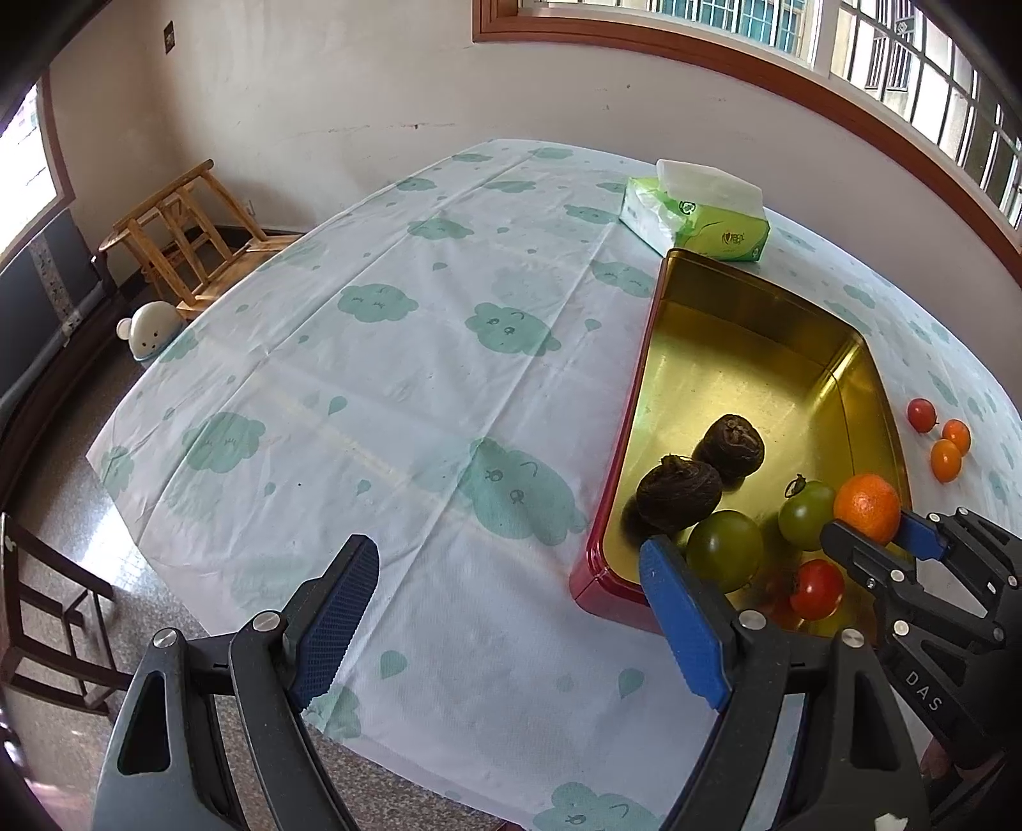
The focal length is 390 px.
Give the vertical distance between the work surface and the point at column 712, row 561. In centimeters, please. 2.8cm
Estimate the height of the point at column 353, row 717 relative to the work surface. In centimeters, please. 0.0cm
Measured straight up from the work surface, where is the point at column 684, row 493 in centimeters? 3.3cm
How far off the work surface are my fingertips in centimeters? 4.3cm
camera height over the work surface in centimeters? 17.1cm
